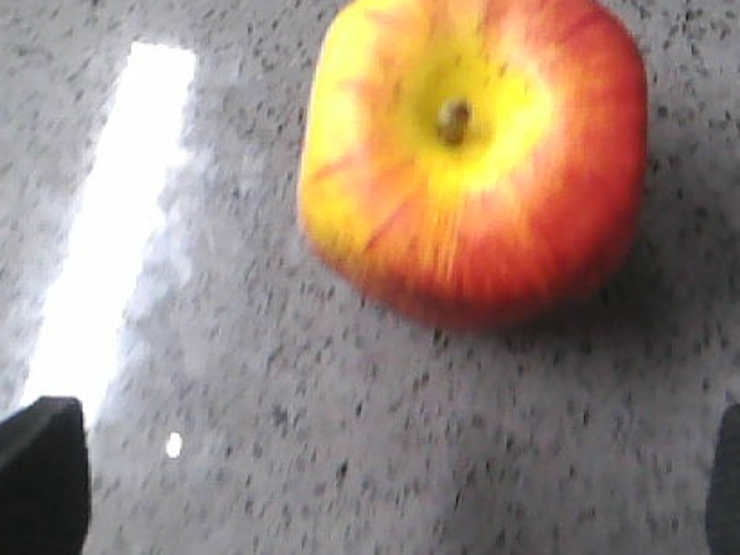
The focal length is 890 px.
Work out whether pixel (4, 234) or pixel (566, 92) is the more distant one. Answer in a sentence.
Of pixel (4, 234) and pixel (566, 92), the one farther from the camera is pixel (4, 234).
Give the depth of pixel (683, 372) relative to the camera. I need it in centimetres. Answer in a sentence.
Pixel (683, 372) is at a depth of 21 cm.
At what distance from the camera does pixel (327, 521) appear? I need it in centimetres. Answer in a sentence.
The depth at pixel (327, 521) is 22 cm.
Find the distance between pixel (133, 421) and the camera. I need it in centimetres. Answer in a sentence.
The distance between the lens and pixel (133, 421) is 23 cm.
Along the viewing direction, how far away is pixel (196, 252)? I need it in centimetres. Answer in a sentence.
The distance from the camera to pixel (196, 252) is 23 cm.
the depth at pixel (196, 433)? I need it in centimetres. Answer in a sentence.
The distance between the lens and pixel (196, 433) is 22 cm.
